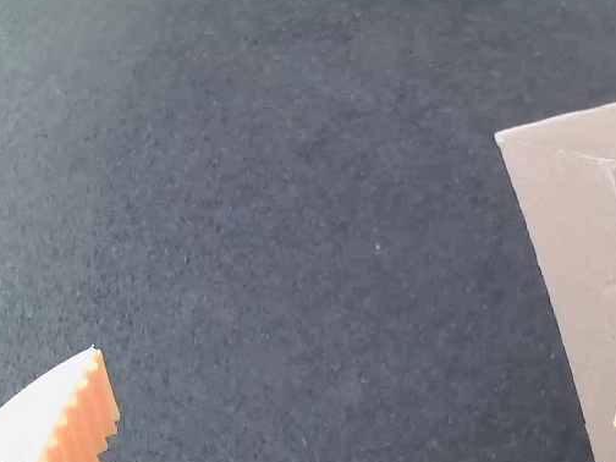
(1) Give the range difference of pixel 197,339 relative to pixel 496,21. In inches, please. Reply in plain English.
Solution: I'd say -3.9 in.
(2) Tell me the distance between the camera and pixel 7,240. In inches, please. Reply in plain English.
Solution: Close to 13.3 in.
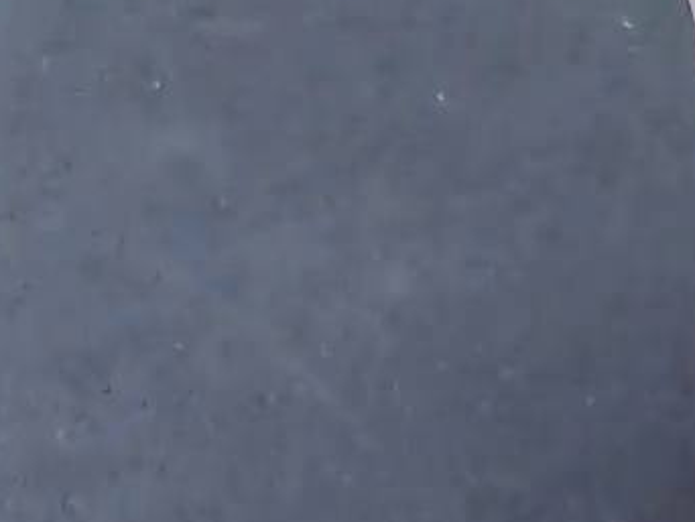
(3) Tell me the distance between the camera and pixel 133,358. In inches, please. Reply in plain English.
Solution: Close to 12.4 in.
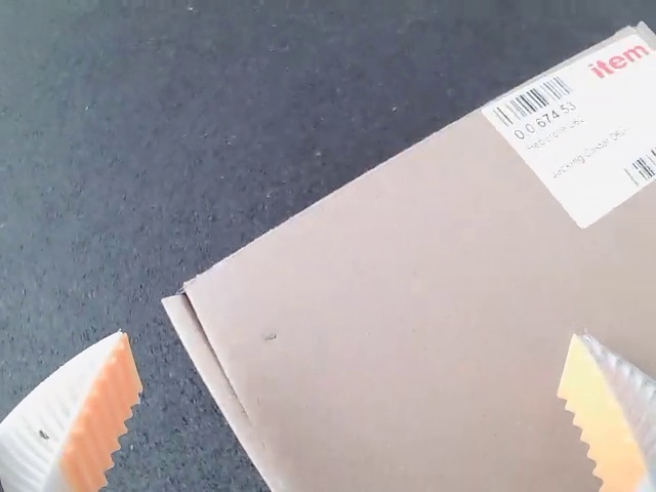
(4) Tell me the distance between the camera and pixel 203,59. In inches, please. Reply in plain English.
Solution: Close to 10.7 in.
